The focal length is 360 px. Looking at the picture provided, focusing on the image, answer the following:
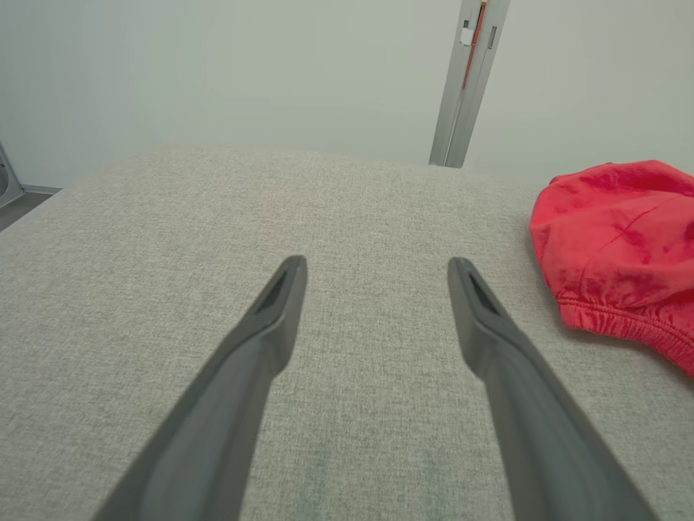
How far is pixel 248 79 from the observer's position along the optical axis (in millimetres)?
657

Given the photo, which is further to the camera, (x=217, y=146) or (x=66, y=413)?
(x=217, y=146)

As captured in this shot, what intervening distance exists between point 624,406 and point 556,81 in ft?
2.047

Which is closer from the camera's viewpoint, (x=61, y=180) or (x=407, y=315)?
(x=407, y=315)

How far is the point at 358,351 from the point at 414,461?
6.0cm

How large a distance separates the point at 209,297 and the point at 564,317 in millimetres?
216

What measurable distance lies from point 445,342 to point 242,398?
0.512 feet

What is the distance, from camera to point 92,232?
272 millimetres

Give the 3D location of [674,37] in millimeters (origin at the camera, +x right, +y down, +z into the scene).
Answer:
(554, -377, 534)

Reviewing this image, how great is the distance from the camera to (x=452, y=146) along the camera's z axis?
0.695 meters

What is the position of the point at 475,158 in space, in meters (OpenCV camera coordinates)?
(0.263, -0.209, 0.705)

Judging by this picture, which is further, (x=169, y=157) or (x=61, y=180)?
(x=61, y=180)

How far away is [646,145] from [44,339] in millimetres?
919

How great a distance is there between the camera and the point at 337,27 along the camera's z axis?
23.21 inches

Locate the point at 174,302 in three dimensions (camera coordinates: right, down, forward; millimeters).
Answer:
(-104, 25, 218)

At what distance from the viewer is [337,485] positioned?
0.151 metres

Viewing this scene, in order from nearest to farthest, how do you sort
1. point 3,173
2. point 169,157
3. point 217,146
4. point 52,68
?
point 169,157 → point 217,146 → point 52,68 → point 3,173

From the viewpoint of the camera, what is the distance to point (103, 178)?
0.350m

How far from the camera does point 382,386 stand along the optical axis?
0.600 feet

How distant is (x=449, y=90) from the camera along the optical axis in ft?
2.071

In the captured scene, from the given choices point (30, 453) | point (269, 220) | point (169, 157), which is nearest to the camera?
point (30, 453)

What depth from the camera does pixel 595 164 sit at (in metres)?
0.681

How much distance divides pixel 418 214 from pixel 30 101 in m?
0.878
